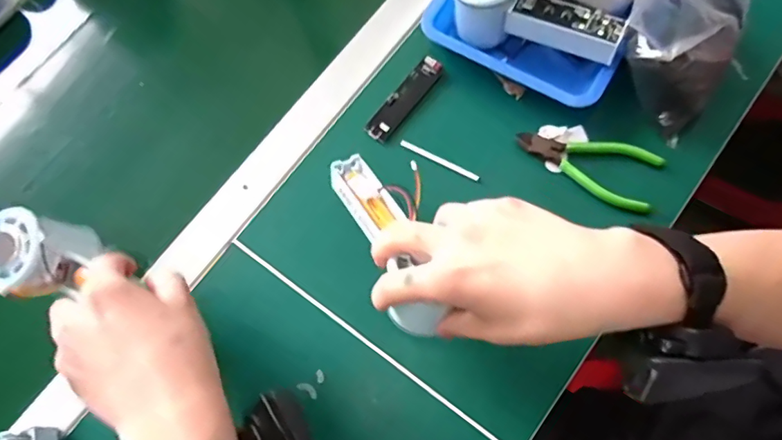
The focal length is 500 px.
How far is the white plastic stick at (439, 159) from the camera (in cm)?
44.1
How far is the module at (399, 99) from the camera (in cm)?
45.2
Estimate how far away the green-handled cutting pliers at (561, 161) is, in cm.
43.4
